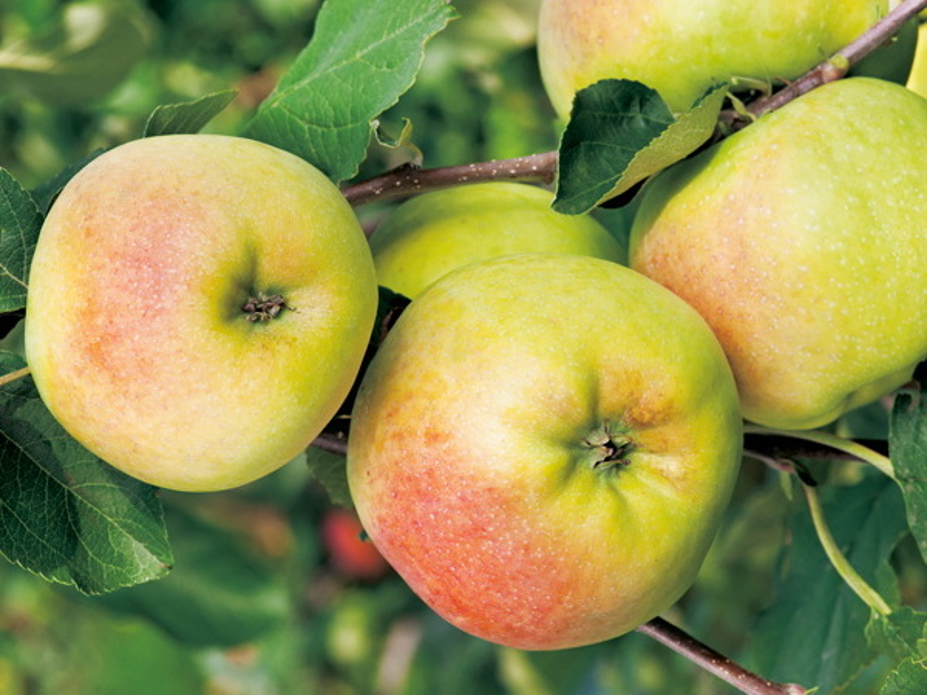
From this photo, how wide is the apple near (546, 448)?
Just about 7.6 cm.

the depth at the apple near (546, 448)?
Somewhere near 30.5 cm.

Distance between the brown branch near (450, 176) and the apple near (546, 448) please
Straight line: 7.5 cm.

